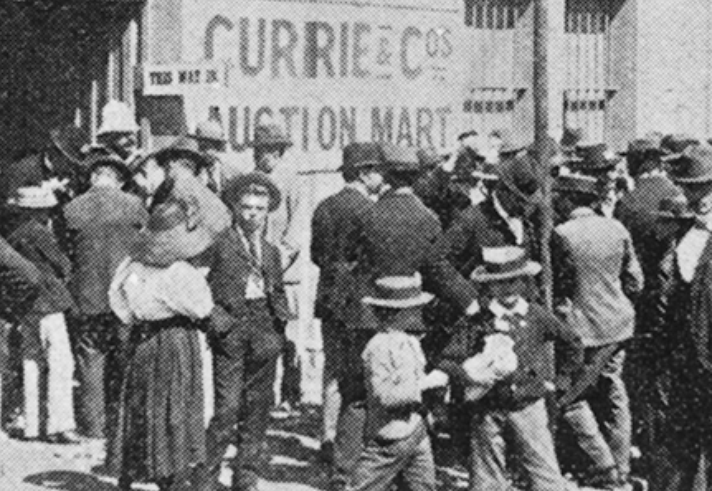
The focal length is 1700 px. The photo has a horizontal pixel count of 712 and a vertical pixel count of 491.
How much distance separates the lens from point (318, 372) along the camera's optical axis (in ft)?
42.2

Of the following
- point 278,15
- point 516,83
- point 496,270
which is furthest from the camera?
point 516,83

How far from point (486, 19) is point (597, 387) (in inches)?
264

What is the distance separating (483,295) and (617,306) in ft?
5.52

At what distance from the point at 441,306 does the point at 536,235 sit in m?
0.96

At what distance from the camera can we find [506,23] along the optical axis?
612 inches

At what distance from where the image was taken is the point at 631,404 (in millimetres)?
9870

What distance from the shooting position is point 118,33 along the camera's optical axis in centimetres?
1277

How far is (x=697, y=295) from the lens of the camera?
7.60m

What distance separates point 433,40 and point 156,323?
3.04 m

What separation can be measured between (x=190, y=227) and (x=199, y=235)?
58 mm

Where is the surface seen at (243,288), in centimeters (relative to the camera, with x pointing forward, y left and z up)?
(873, 57, -22)

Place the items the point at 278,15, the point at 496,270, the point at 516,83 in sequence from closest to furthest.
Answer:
the point at 496,270 → the point at 278,15 → the point at 516,83

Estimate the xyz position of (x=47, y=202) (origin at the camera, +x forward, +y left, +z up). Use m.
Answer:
(10.02, 1.80, 0.25)

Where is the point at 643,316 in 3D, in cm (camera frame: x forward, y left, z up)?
(901, -153, -38)

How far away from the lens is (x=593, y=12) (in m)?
16.5

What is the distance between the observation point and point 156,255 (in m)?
8.22

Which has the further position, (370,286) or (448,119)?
(448,119)

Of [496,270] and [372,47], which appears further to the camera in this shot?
[372,47]

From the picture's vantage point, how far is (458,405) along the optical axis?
7.32m

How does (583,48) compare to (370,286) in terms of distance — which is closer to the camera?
(370,286)

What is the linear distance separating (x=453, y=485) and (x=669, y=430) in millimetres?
1822

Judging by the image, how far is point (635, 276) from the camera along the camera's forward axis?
9.31m
